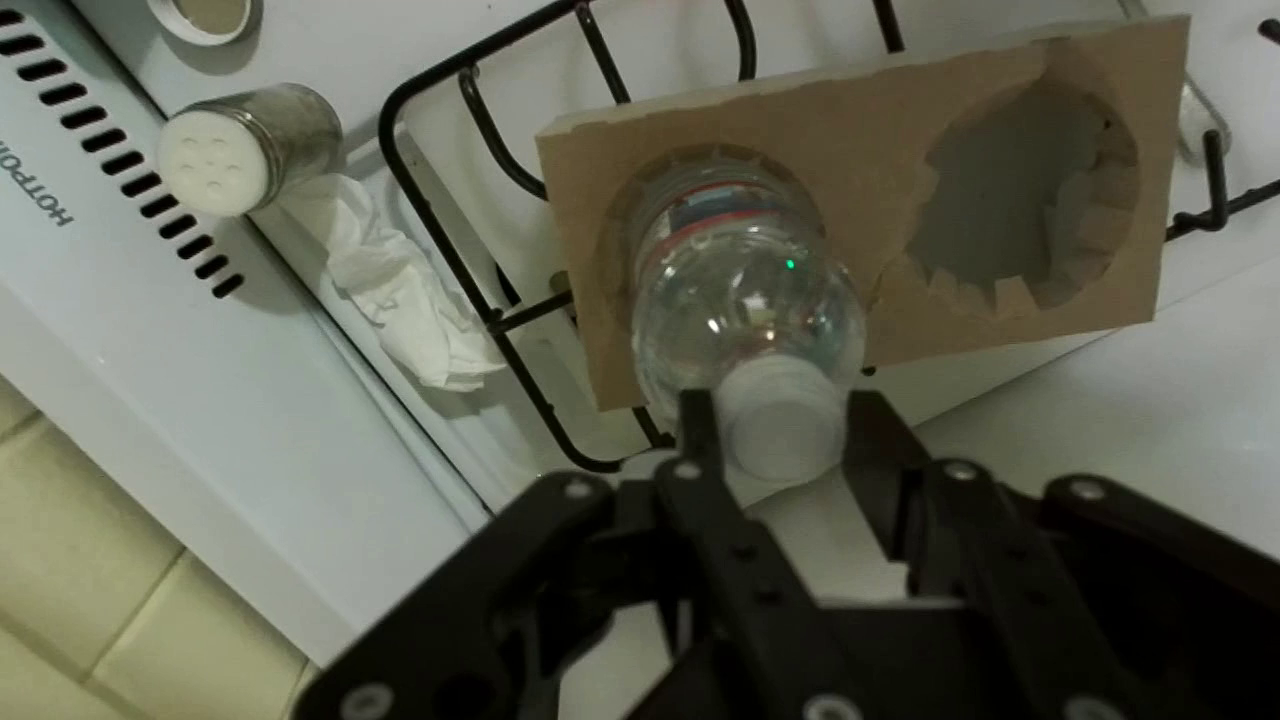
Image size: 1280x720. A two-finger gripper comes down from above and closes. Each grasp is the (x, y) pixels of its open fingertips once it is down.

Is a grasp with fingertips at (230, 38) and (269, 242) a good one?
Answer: Yes

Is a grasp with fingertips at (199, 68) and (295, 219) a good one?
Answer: Yes

